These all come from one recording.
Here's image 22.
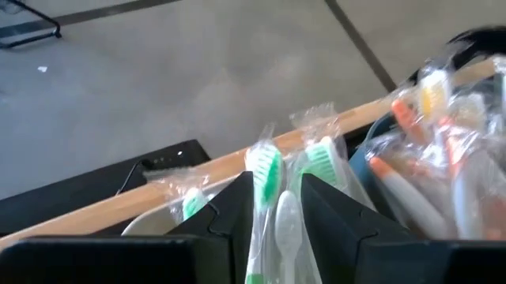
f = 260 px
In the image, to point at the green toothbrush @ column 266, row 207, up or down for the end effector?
down
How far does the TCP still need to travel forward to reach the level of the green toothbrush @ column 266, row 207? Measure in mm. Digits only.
17
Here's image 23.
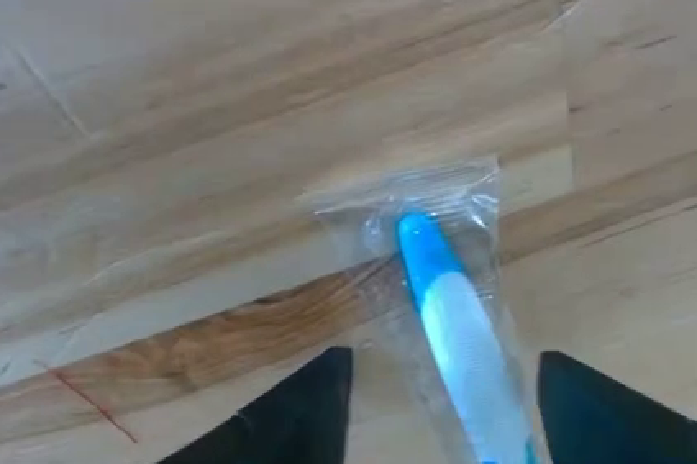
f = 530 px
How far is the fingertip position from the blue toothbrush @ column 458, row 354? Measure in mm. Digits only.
14
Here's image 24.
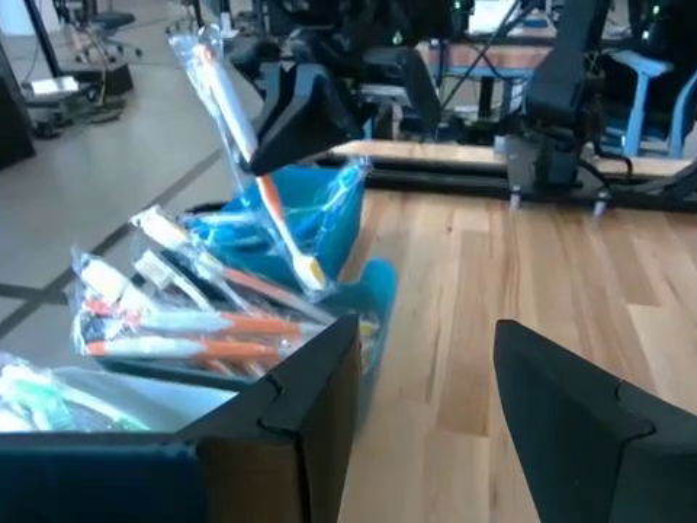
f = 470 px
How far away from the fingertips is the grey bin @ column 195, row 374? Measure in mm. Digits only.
215
